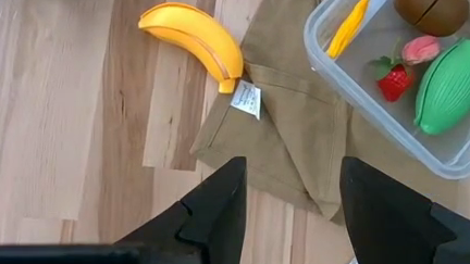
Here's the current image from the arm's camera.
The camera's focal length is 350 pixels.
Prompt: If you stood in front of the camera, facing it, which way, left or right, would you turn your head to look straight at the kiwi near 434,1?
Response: left

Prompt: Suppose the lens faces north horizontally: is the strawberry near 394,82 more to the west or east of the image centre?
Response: east

